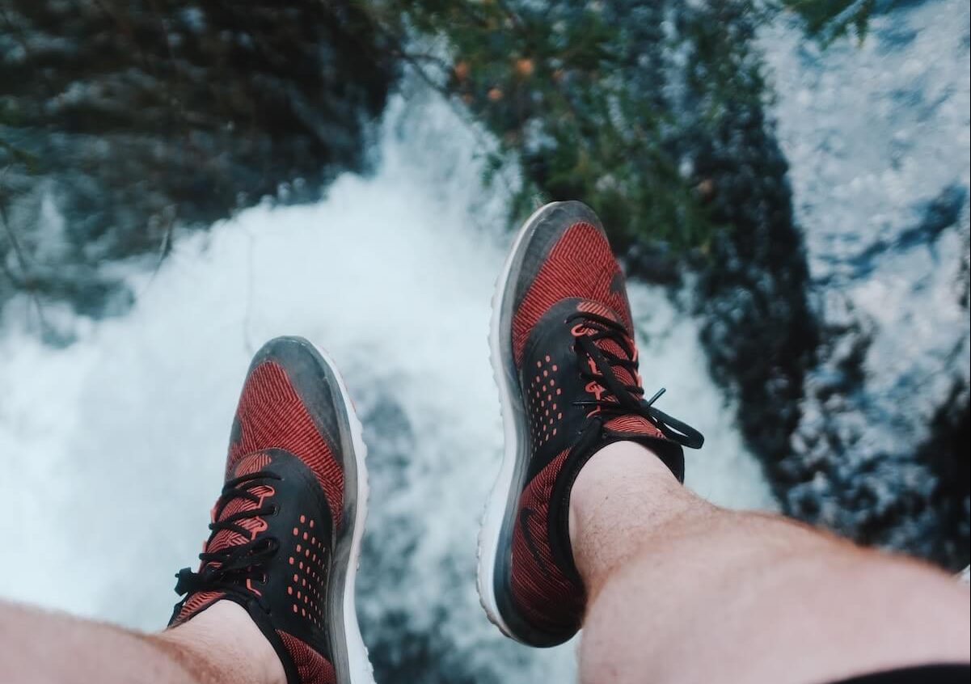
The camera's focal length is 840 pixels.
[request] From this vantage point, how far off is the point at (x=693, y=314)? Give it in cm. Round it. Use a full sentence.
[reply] The estimated depth of the point at (x=693, y=314) from the camera is 59 centimetres.
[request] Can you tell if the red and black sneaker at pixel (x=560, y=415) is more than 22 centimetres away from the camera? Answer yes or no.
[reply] yes
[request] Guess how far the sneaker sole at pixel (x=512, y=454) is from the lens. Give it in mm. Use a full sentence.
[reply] The depth of the sneaker sole at pixel (x=512, y=454) is 544 millimetres.
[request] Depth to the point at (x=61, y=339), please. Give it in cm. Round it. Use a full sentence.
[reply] The distance from the camera to the point at (x=61, y=339) is 58 centimetres.
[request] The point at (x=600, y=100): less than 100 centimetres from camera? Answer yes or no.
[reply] yes
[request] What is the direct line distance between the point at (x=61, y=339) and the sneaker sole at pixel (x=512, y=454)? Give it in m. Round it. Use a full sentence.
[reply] The vector from the point at (x=61, y=339) to the sneaker sole at pixel (x=512, y=454) has a length of 0.32 metres.
